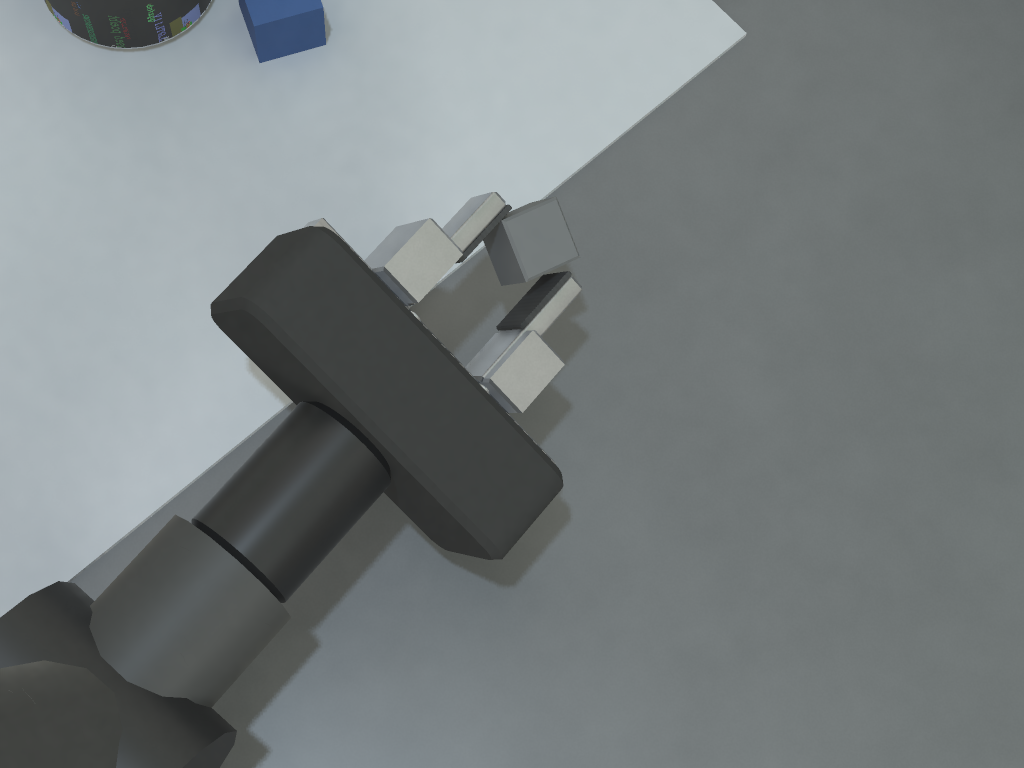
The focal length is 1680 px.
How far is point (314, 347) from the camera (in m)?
0.528
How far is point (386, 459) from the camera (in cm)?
55.2
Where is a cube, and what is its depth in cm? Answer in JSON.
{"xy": [530, 242], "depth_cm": 57.8}
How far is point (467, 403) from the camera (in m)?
0.550
